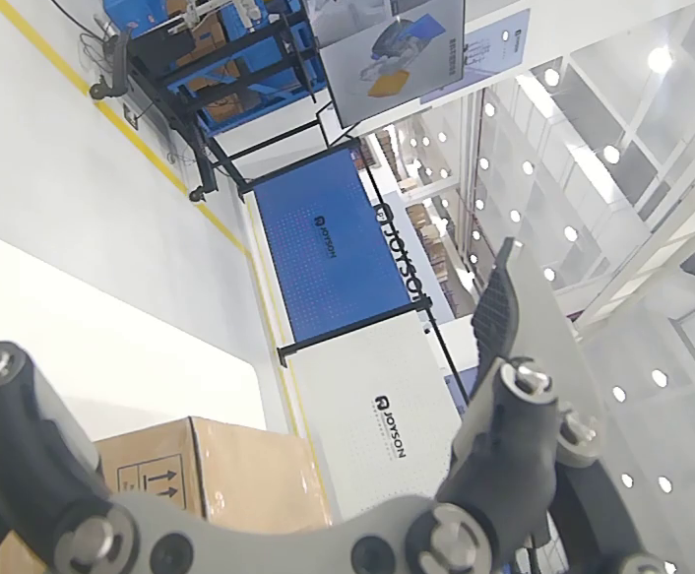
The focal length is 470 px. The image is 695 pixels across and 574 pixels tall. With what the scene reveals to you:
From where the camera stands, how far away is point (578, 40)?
148.43 inches

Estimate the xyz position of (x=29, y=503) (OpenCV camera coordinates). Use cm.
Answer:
(-4.5, 3.1, 6.3)

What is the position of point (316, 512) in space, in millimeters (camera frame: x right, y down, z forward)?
(-34, 241, 535)

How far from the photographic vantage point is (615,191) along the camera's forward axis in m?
5.44

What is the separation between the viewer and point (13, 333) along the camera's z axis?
1.220ft

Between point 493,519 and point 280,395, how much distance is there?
3259 mm

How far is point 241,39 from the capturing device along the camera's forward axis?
2.35 meters

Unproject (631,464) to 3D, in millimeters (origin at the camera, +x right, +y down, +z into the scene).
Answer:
(3860, 2398, 7195)

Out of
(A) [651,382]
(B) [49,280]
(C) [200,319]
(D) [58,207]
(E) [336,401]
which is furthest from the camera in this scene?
(A) [651,382]

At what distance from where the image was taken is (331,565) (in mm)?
62

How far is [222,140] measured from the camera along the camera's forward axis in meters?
3.45

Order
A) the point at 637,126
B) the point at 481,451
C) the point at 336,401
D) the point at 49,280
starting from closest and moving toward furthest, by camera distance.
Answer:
the point at 481,451
the point at 49,280
the point at 336,401
the point at 637,126

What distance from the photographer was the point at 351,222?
3.73 metres

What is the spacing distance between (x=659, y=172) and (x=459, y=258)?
2.20 meters

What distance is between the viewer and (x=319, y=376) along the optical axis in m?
3.38

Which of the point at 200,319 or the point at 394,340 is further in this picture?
the point at 394,340

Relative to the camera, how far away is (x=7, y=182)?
48.73 inches

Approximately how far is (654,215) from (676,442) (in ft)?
9.68

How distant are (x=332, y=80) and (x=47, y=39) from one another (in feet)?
4.78

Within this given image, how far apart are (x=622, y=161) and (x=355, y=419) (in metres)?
4.20

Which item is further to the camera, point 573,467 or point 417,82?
point 417,82

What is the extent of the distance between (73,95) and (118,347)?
5.704 ft
